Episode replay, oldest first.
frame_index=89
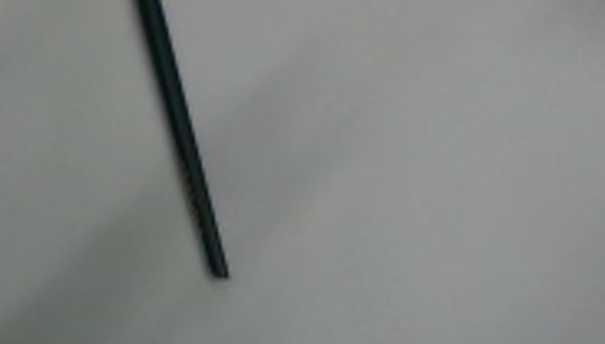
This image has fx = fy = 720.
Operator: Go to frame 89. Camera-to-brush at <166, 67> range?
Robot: about 0.232 m
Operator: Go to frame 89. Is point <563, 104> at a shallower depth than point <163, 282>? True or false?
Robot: false
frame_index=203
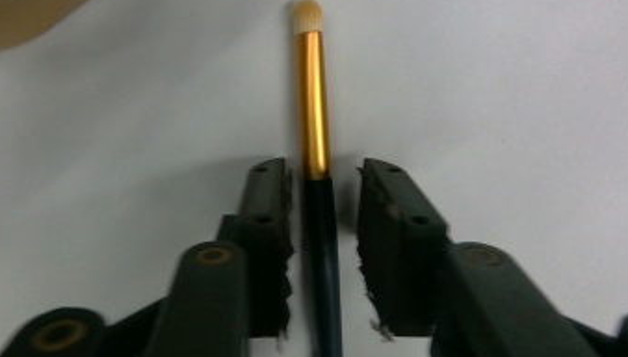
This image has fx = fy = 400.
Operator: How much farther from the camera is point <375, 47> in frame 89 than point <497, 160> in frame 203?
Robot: 0.146 m
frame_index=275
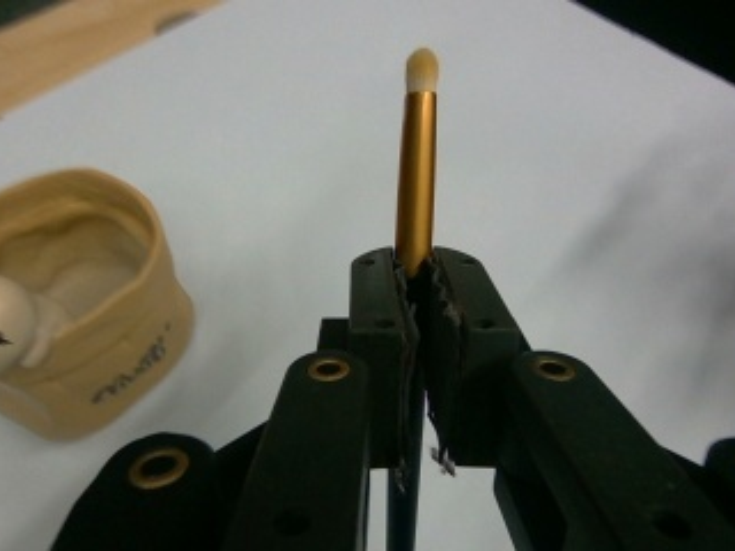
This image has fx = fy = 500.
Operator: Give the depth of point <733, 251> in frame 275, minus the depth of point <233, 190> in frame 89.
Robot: 0.085 m
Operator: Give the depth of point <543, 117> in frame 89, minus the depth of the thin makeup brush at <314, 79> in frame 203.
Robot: 0.174 m
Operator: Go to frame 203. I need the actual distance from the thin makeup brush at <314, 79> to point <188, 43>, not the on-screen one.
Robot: about 0.033 m
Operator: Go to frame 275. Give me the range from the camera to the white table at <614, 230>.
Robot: about 0.310 m
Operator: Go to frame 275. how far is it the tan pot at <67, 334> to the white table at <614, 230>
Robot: about 0.296 m
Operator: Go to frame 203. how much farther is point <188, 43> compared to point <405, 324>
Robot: about 0.025 m
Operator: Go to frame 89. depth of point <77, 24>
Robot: about 0.230 m
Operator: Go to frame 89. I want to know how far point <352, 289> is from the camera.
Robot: about 0.234 m
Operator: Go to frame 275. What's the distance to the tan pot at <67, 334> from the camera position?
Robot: about 0.149 m
